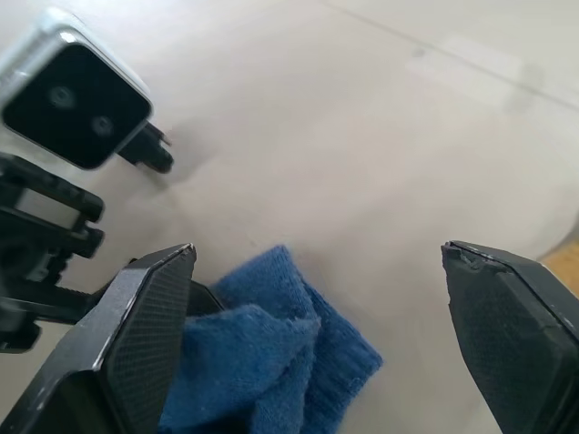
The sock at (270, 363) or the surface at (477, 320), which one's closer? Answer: The surface at (477, 320)
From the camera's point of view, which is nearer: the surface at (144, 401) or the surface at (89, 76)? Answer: The surface at (144, 401)
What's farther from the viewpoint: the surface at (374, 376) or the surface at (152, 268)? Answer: The surface at (374, 376)
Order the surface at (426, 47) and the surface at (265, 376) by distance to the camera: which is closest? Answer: The surface at (265, 376)
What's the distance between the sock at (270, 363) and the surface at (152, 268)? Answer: Approximately 5.1 centimeters
